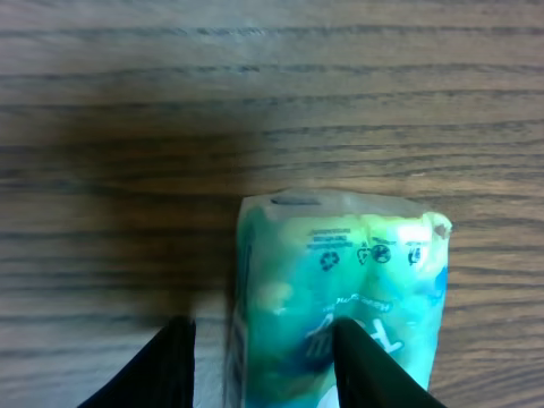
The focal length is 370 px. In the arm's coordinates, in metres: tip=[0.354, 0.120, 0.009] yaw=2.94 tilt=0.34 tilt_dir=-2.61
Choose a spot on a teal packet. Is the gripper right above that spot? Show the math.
Teal packet: pixel (343, 251)
Going straight down, the gripper lands at: (273, 337)
Gap right in the picture ≈ 0.012 m
Gap up in the picture ≈ 0.027 m
Picture right, in the arm's axes = (cos(yaw), sin(yaw)) = (cos(2.94), sin(2.94)) = (-0.980, 0.200)
Picture up, in the arm's axes = (-sin(yaw), cos(yaw)) = (-0.200, -0.980)
Move = gap right × picture right + gap up × picture up = 0.012 × (-0.980, 0.200) + 0.027 × (-0.200, -0.980) = (-0.017, -0.024) m
Target = tip + move = (0.354, 0.120) + (-0.017, -0.024) = (0.337, 0.096) m
Distance to move = √((-0.017)² + (-0.024)²) = 0.029 m
Lined up (within 0.02 m)? 0.029 ≥ 0.02, so no
